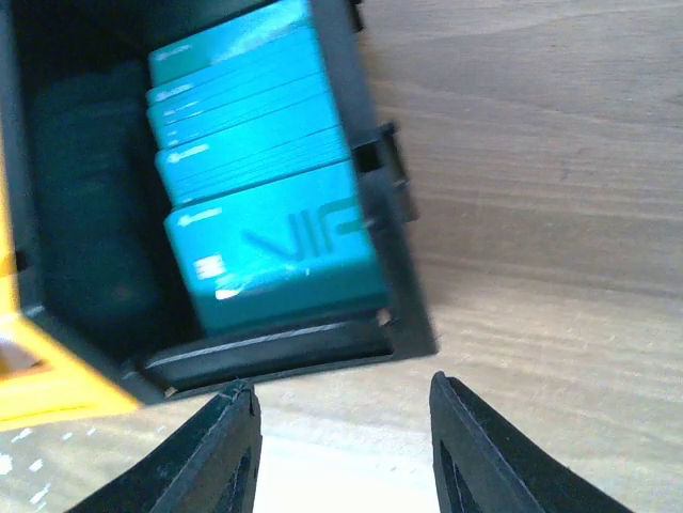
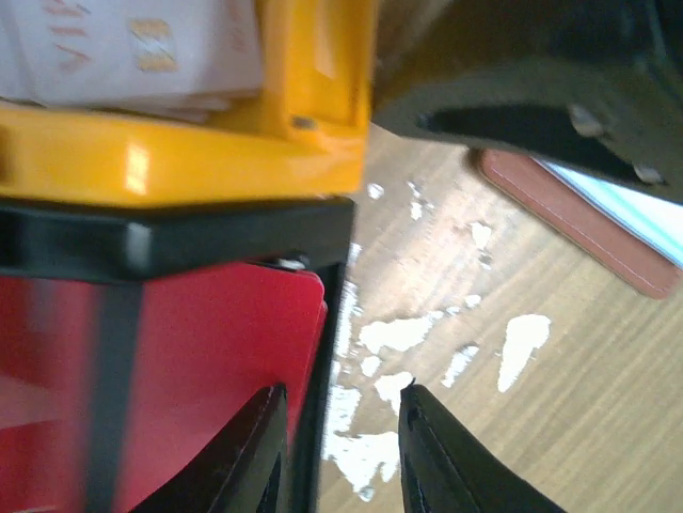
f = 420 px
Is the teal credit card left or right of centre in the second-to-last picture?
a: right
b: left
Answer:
b
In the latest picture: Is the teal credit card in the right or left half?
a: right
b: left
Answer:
a
